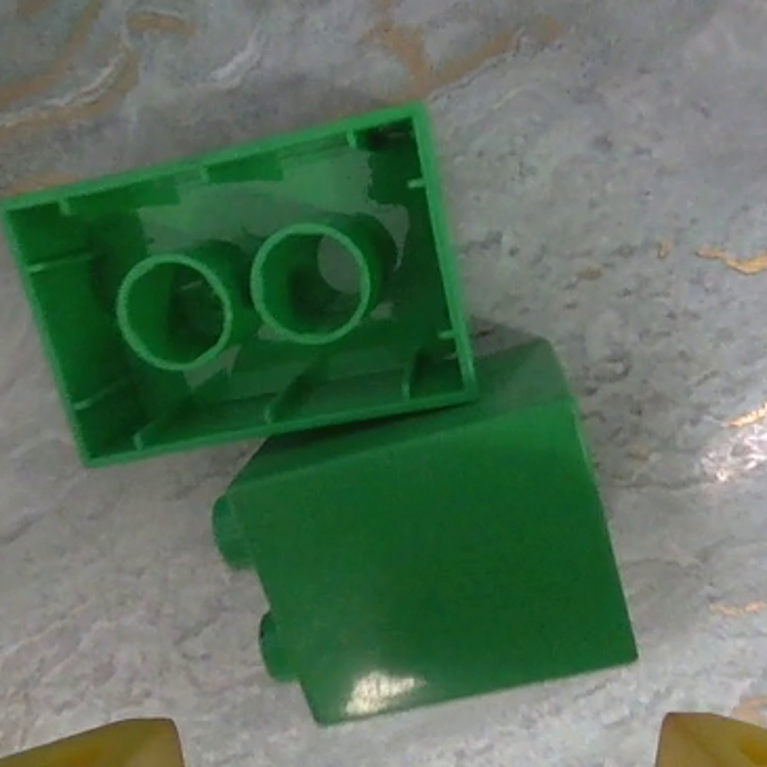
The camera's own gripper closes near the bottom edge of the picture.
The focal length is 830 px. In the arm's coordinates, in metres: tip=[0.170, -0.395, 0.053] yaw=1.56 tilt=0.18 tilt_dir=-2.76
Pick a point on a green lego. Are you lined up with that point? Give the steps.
Green lego: at (427, 551)
Where the gripper would land: (416, 744)
Offset right in the picture ≈ 0.001 m
Offset up in the picture ≈ 0.025 m
Picture right, in the arm's axes = (cos(yaw), sin(yaw)) = (cos(1.56), sin(1.56)) = (0.011, 1.000)
Picture up, in the arm's axes = (-sin(yaw), cos(yaw)) = (-1.000, 0.011)
Move = offset right · picture right + offset up · picture up = 0.001 · (0.011, 1.000) + 0.025 · (-1.000, 0.011) = (-0.025, 0.001) m
Goal = tip + move = (0.170, -0.395) + (-0.025, 0.001) = (0.145, -0.394) m
Length of the move = √((-0.025)² + 0.001²) = 0.025 m
Lined up (within 0.02 m)? 0.025 ≥ 0.02, so no
